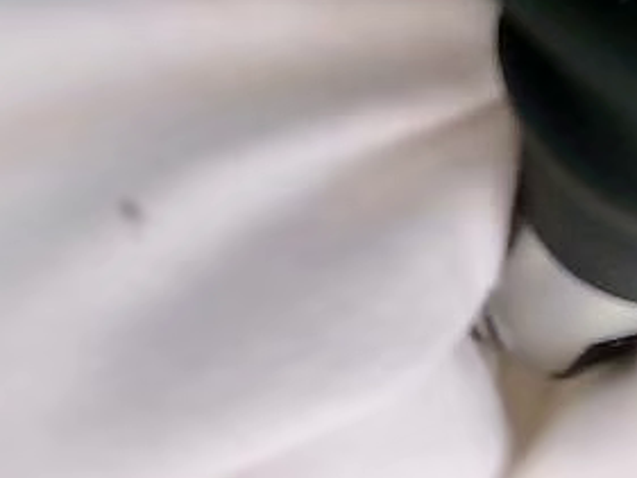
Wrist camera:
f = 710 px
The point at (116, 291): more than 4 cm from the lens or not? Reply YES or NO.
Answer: YES
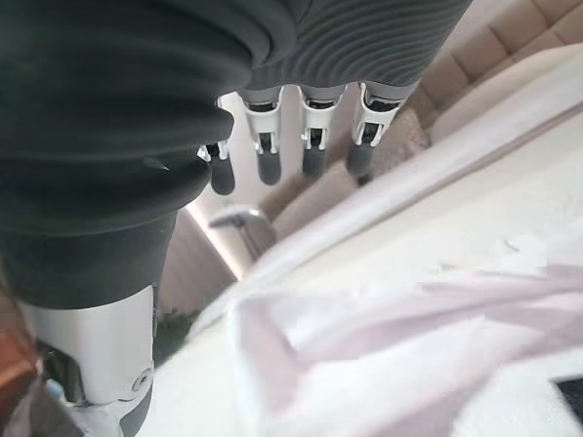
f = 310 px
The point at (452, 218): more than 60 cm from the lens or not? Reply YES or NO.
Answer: NO
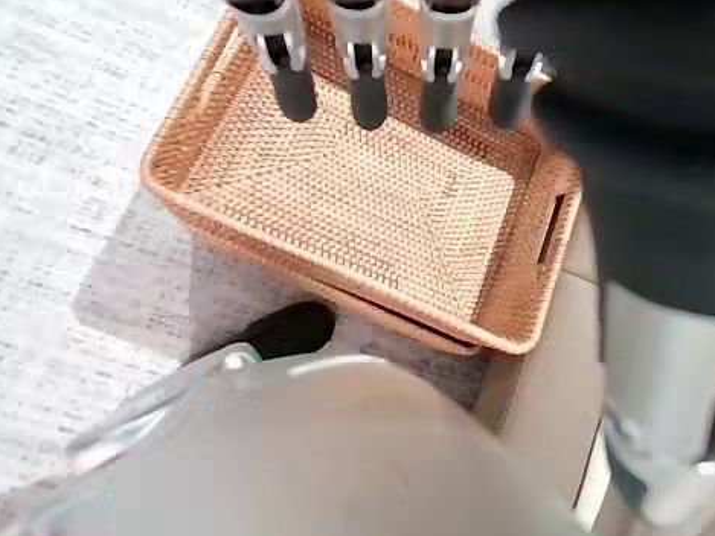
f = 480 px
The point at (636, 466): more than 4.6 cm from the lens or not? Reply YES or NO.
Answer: YES
